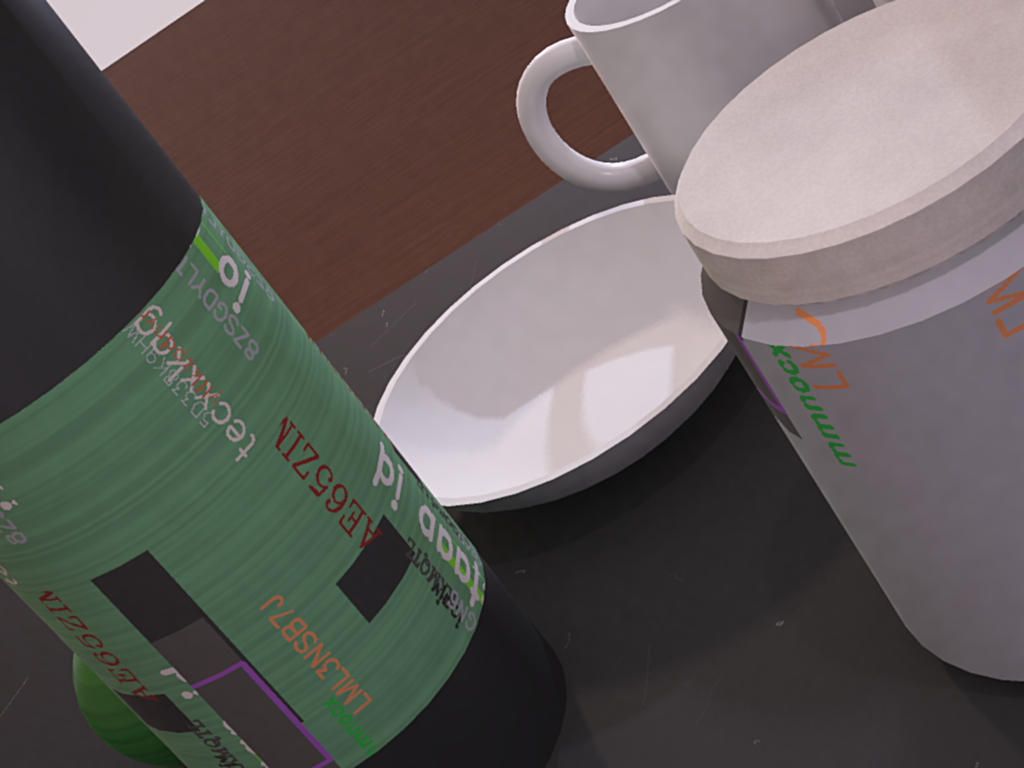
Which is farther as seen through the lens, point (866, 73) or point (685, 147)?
point (685, 147)

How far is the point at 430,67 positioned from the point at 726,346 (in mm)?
2971

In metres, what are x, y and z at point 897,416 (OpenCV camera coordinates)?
(0.070, 0.006, 0.307)

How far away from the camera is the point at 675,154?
0.54 m

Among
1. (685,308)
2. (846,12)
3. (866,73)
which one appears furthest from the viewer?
(846,12)

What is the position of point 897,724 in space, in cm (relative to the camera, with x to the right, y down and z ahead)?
(8.3, 7.3, 36.4)

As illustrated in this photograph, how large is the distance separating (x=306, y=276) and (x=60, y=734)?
236.0 centimetres

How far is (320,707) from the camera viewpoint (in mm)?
378

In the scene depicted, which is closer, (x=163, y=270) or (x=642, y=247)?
(x=163, y=270)

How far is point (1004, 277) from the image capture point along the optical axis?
288 mm

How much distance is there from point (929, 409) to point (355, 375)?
1.174 feet

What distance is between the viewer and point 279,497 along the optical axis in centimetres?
36.1

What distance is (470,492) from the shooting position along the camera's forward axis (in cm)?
50.7

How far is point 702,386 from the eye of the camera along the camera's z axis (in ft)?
1.51

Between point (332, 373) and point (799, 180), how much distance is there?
0.420 ft

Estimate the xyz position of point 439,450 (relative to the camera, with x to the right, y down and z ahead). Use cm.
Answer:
(-2.3, 2.1, 53.2)

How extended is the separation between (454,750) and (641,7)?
0.28 m

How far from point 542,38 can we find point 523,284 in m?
2.64

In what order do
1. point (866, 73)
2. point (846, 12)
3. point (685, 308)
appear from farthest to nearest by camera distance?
point (846, 12), point (685, 308), point (866, 73)

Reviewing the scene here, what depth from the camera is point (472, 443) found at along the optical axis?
536mm

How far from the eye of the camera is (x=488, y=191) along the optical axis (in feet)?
8.99

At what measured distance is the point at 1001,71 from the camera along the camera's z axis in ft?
0.98
